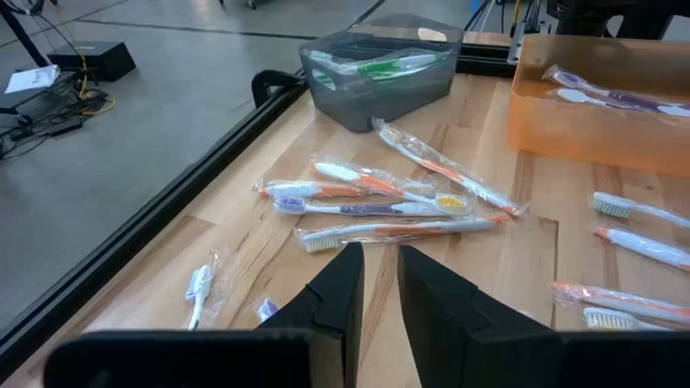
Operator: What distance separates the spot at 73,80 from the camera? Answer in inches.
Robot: Roughly 103.4 inches.
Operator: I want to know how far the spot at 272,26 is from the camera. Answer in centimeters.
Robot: Roughly 345.6 centimeters.
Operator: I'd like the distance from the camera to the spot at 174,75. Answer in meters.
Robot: Roughly 2.786 meters.
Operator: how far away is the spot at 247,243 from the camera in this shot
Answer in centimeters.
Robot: Roughly 33.2 centimeters.
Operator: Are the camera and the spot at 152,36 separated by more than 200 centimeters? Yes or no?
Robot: Yes.
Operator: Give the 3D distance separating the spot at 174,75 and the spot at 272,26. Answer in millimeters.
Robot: Roughly 1178 millimeters.
